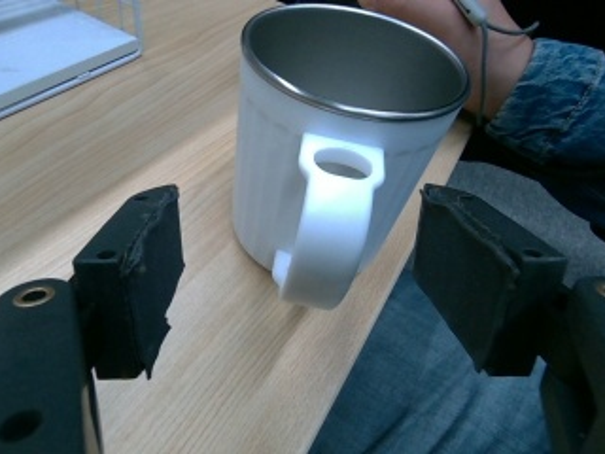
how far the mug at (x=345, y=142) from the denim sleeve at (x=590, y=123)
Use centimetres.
19.8 cm
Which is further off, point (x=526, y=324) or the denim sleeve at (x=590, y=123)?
the denim sleeve at (x=590, y=123)
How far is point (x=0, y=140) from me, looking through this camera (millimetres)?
227 mm
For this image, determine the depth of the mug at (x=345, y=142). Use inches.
5.6 in
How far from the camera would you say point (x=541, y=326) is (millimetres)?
79 mm
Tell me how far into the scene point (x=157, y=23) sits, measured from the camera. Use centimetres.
36.3 cm
